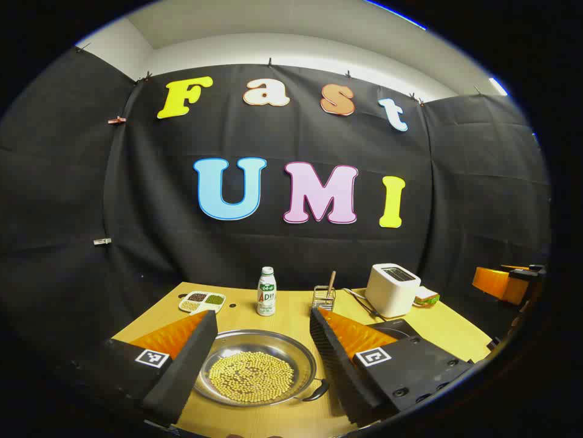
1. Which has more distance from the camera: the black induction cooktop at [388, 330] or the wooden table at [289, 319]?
I think the wooden table.
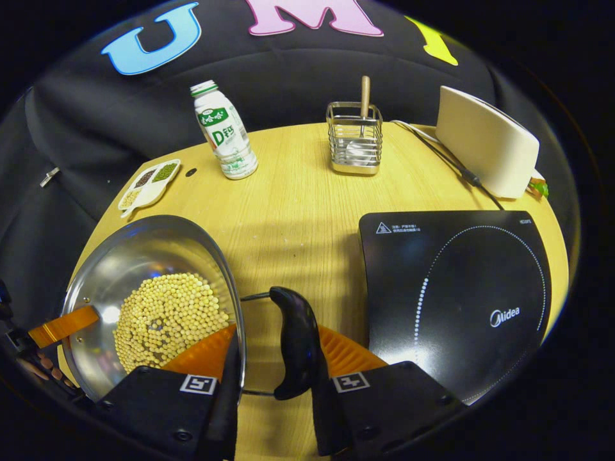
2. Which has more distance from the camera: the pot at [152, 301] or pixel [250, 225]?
I think pixel [250, 225].
